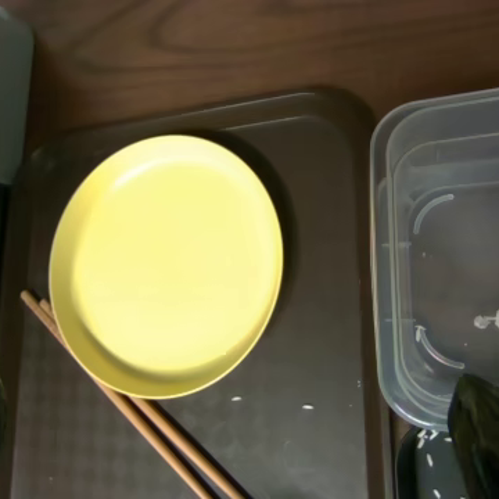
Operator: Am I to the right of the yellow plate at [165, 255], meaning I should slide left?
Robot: Yes.
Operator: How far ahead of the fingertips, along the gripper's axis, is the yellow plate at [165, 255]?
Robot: Approx. 9.0 in.
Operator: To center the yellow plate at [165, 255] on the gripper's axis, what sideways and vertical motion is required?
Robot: Left by 1.7 in and down by 2.9 in.
